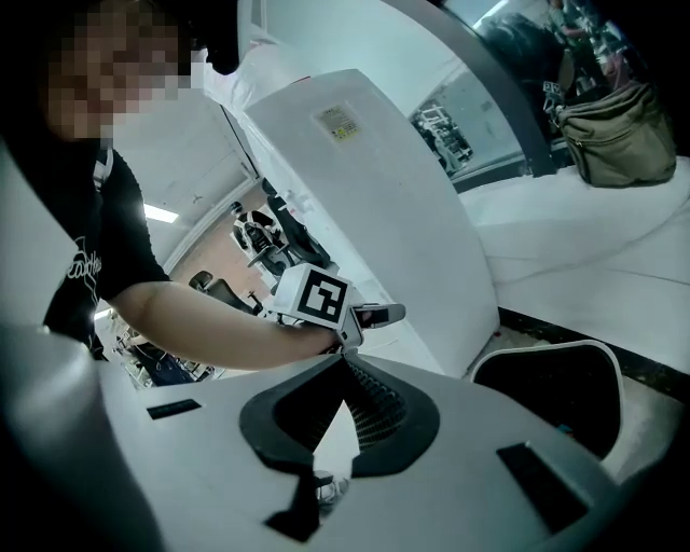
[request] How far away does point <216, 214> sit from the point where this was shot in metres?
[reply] 2.88
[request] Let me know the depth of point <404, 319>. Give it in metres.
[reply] 0.30
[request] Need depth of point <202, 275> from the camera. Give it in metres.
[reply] 1.48
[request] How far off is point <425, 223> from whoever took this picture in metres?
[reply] 0.28
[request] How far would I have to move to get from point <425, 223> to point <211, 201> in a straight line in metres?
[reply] 4.13
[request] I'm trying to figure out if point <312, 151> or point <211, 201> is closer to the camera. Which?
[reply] point <312, 151>
